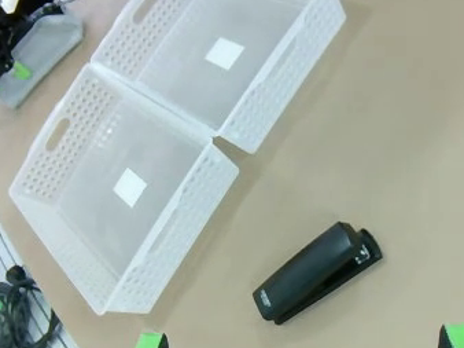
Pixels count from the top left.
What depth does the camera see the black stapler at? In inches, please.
16.4

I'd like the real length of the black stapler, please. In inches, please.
4.7

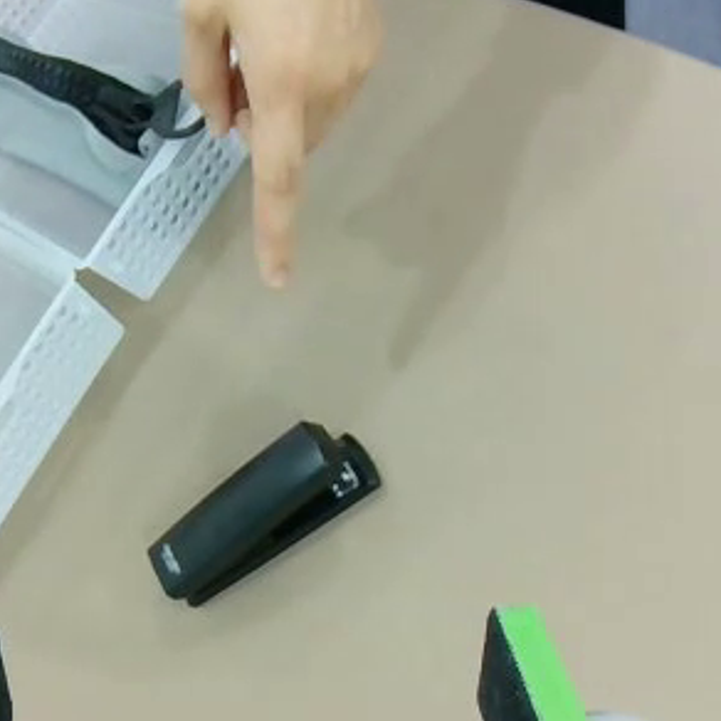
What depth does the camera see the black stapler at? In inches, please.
16.3

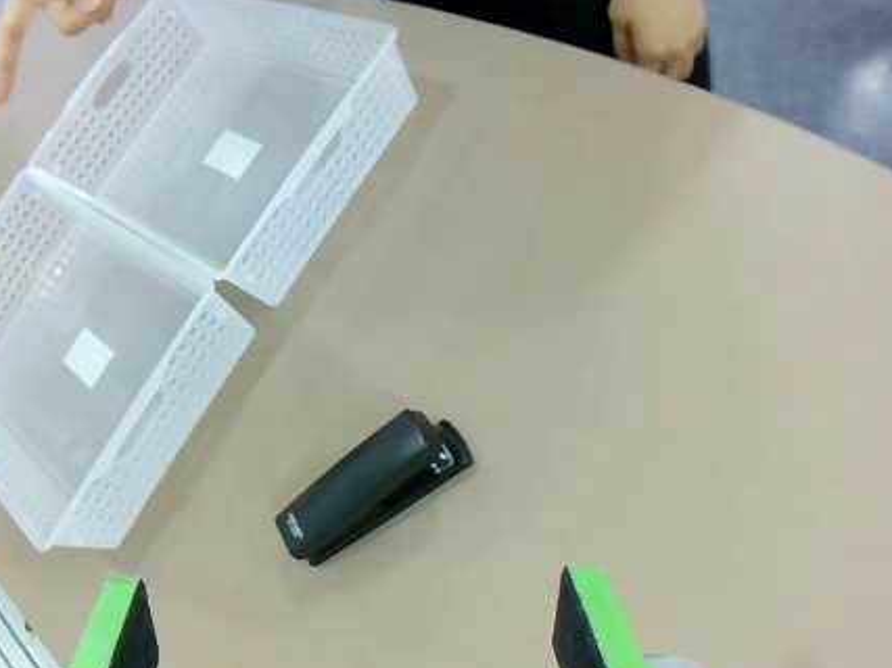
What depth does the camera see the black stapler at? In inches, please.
16.4

